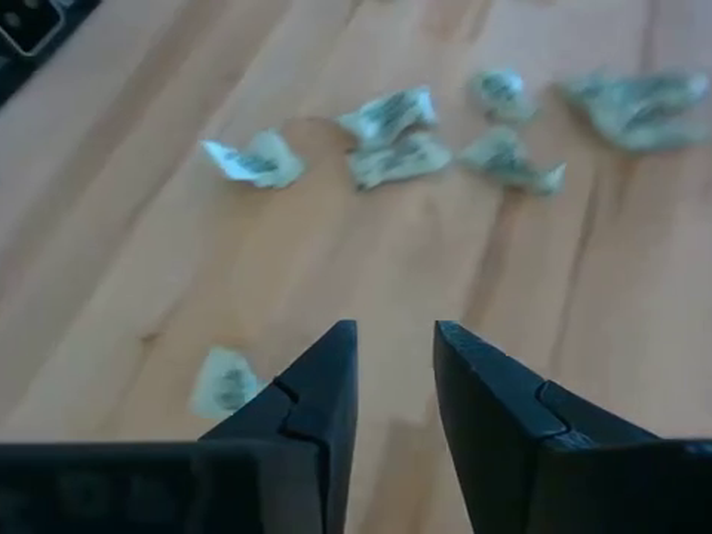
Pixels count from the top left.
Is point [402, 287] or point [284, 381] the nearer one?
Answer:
point [284, 381]
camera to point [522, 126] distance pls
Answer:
27.2 centimetres
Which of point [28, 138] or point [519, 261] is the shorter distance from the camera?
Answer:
point [519, 261]
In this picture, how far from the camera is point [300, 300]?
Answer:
23.5 centimetres
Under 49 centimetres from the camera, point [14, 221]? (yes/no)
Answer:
yes
